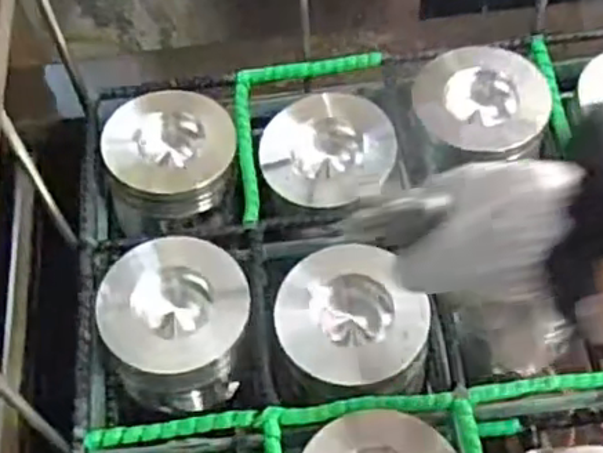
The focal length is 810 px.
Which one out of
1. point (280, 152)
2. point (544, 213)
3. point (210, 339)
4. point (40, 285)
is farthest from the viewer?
point (40, 285)

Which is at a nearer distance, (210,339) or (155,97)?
(210,339)

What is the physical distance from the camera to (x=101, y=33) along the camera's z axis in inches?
53.80

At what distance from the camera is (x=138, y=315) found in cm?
59.3

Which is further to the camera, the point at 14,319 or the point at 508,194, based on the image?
the point at 14,319

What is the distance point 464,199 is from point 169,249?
0.896ft

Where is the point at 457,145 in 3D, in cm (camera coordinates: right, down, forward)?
(13.0, -6.7, 67.5)

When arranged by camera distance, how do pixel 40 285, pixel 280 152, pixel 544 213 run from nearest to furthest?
pixel 544 213
pixel 280 152
pixel 40 285

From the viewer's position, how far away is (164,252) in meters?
0.603

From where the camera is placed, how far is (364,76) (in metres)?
0.700

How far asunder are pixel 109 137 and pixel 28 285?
169mm

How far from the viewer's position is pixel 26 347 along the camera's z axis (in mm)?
711

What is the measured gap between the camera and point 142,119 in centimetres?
67.1

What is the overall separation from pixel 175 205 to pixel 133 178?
4.2 cm

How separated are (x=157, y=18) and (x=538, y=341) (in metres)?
1.056

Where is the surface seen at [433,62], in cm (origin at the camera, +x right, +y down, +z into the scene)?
(11.3, -14.0, 69.3)

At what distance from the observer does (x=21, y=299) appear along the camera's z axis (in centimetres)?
71.8

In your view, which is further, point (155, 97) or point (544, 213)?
point (155, 97)

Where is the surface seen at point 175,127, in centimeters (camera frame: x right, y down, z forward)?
(-10.6, -8.3, 68.0)

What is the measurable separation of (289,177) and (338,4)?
2.130 feet

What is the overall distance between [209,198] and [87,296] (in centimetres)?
14.5

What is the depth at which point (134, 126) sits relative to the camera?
671mm

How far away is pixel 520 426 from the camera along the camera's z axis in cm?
62.9
